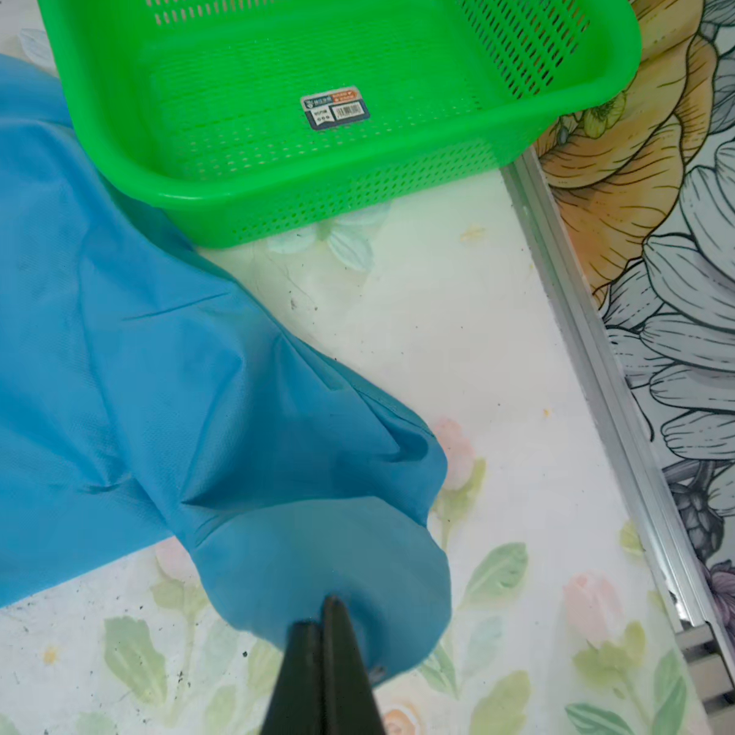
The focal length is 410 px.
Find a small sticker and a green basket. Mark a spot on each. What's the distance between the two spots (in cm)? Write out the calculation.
Small sticker: at (334, 108), depth ≈ 35.4 cm
Green basket: at (187, 78), depth ≈ 34.7 cm
Difference across the image ≈ 12.6 cm
Depth difference = 35.4 − 34.7 = 0.7 cm
Distance = √(difference across the image² + depth difference²) = √(12.6² + 0.7²) = 12.6 cm
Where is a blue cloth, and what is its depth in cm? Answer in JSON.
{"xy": [28, 396], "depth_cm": 26.2}
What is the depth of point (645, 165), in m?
0.326
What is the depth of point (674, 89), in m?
0.297
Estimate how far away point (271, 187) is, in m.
0.221
